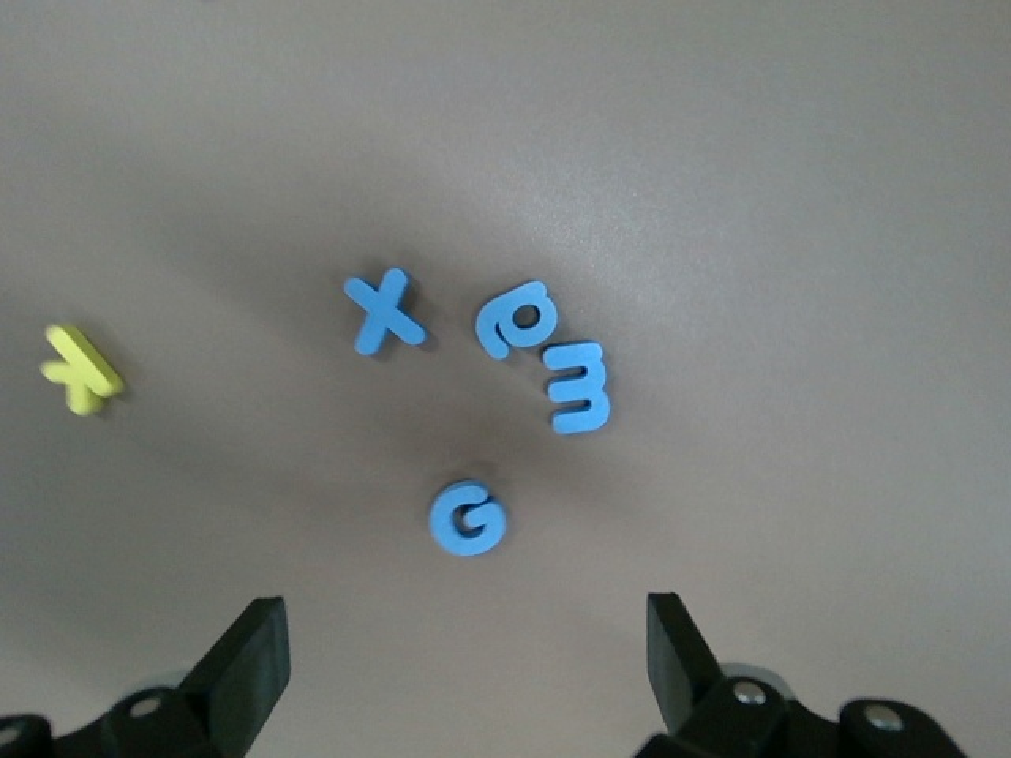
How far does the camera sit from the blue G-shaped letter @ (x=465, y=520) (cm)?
26.5 cm

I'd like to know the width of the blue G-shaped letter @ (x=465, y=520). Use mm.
30 mm

